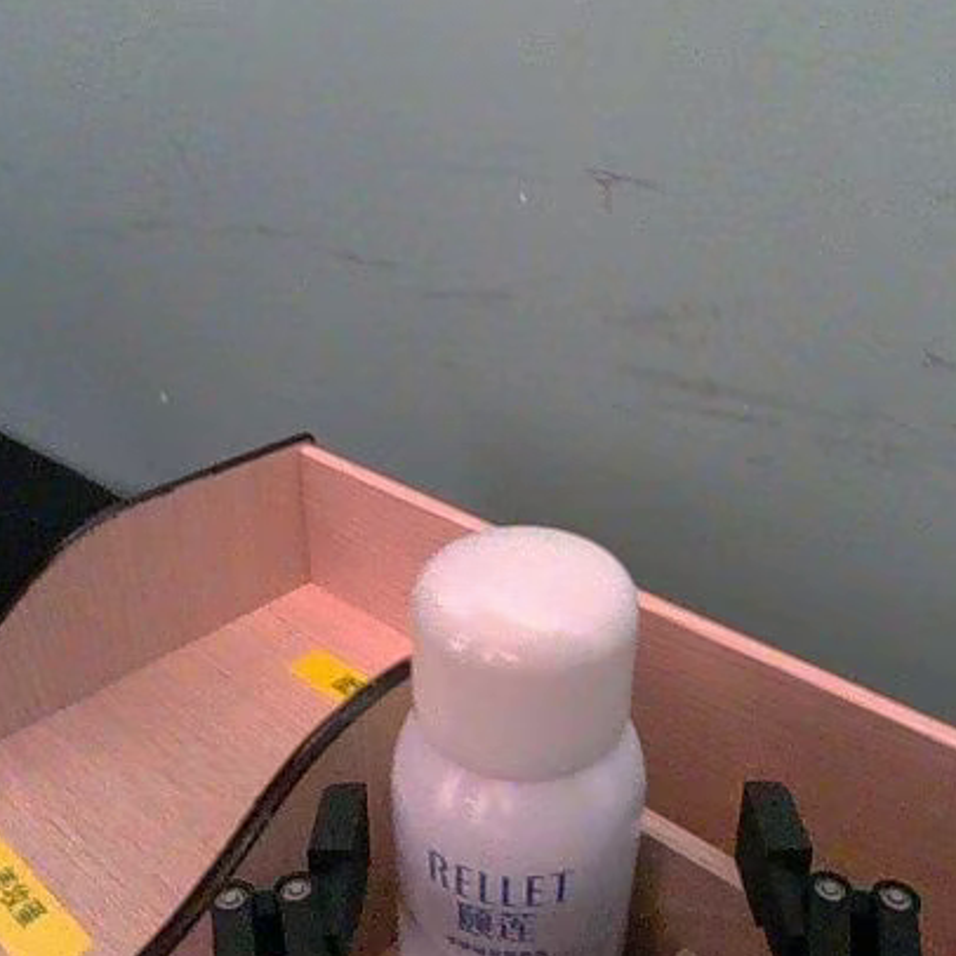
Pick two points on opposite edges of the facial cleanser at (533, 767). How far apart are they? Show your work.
True size ~ 4.2 cm
Edges: (392, 775), (644, 762)
Size in the image = sqrt((644 - 392)**2 + (775 - 762)**2) = 252 px
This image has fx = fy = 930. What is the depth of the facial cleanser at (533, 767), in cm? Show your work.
Distance from the camera = focal length * true size / size in the image = 930 * 4.2 / 252 = 15.5 cm
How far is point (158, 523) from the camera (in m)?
0.28
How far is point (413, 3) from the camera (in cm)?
30.7
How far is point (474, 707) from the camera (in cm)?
13.6
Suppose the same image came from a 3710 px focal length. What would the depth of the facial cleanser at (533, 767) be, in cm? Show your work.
Distance from the camera = focal length * true size / size in the image = 3710 * 4.2 / 252 = 61.8 cm
